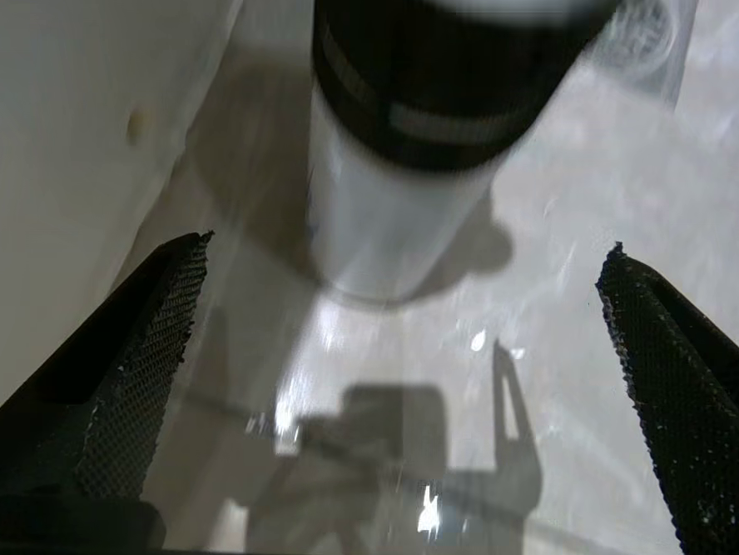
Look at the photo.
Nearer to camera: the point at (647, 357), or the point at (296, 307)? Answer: point at (647, 357)
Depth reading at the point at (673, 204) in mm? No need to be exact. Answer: 302
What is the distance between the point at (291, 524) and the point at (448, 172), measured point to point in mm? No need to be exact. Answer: 178
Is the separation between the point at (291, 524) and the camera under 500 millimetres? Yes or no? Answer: yes
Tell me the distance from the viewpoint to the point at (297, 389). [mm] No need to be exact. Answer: 251
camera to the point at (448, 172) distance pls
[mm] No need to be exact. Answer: 126
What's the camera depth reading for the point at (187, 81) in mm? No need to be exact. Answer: 283
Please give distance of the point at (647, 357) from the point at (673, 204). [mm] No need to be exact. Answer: 240
